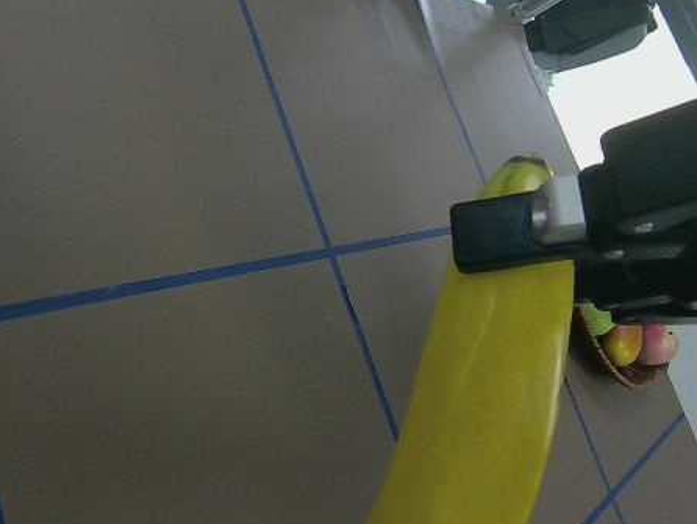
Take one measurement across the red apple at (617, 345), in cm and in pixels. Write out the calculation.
True span: about 5.8 cm
Opposite edges: (600, 345), (641, 345)
Span in the image = 641 - 600 = 41 px
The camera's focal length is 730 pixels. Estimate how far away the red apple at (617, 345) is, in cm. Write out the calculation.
Depth = focal length * true span / span in the image = 730 * 5.8 / 41 = 103.3 cm
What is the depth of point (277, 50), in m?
0.803
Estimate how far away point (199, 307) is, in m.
0.594
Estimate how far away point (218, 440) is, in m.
0.559
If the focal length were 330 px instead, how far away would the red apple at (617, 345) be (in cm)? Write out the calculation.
Depth = focal length * true span / span in the image = 330 * 5.8 / 41 = 46.7 cm
